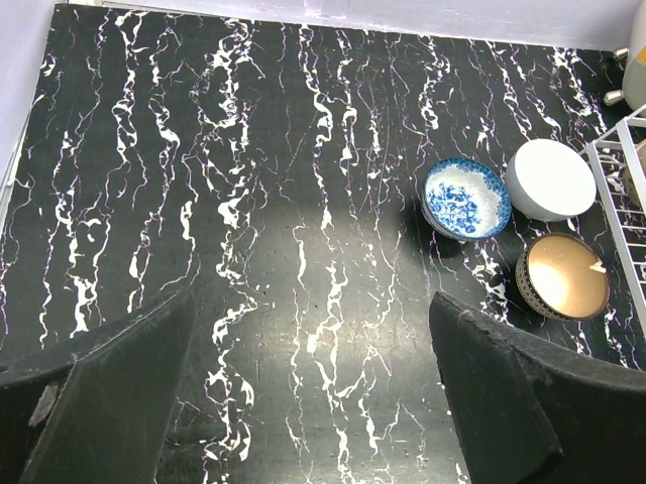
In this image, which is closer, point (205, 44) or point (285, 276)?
point (285, 276)

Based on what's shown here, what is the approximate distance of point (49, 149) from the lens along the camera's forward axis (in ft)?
1.624

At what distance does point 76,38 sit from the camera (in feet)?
1.847

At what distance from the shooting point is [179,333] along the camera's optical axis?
0.130 m

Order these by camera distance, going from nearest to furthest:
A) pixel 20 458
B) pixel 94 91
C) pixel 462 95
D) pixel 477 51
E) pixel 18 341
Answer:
pixel 20 458 < pixel 18 341 < pixel 94 91 < pixel 462 95 < pixel 477 51

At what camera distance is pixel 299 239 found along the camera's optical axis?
1.651 ft

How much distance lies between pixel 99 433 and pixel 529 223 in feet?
1.987

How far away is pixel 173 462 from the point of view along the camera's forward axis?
393 mm

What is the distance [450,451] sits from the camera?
0.438 metres

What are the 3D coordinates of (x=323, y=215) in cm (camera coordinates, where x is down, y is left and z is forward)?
(-3.9, -1.0, 52.1)

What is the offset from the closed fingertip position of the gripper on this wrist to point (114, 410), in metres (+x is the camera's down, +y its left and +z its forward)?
(0.018, 0.043, -0.062)

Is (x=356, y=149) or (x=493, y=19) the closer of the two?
(x=356, y=149)

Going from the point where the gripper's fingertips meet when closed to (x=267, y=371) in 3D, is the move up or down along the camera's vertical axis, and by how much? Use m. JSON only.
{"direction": "down", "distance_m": 0.122}

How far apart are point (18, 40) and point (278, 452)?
60.1cm

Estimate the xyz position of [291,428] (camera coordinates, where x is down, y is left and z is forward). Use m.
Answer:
(0.197, 0.026, 0.422)

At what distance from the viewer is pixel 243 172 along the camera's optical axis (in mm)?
526

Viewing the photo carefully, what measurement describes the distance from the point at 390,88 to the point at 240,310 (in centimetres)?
41.5

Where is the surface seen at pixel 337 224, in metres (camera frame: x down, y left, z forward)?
(-0.026, -0.029, 0.519)

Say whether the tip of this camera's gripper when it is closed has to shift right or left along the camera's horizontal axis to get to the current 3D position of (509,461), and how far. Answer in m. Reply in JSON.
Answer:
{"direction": "right", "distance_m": 0.046}

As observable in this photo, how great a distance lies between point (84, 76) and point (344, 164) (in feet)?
1.253

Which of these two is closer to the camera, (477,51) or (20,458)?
(20,458)

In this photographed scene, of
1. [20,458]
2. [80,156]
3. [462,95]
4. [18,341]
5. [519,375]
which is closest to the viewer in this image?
[20,458]

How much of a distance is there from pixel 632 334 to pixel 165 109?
2.319 ft

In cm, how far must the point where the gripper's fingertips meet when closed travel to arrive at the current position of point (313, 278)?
33.8

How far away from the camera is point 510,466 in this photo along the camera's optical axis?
0.088m

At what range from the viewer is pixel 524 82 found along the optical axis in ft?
2.217

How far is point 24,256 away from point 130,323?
1.446 ft
